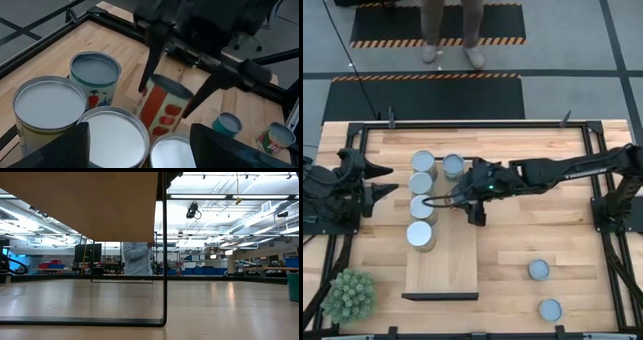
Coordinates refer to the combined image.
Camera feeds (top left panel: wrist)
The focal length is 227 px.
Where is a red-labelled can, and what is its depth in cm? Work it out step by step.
Position in the image: (162, 108)
Edges: (143, 96), (181, 117)
Size in pixels = √((181 - 143)² + (117 - 96)²) = 43 px
True size ≈ 5.4 cm
Distance = focal length · true size / size in pixels = 227 · 5.4 / 43 = 28.5 cm
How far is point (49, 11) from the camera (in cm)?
262.3
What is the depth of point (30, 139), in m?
0.21
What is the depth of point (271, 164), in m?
0.07
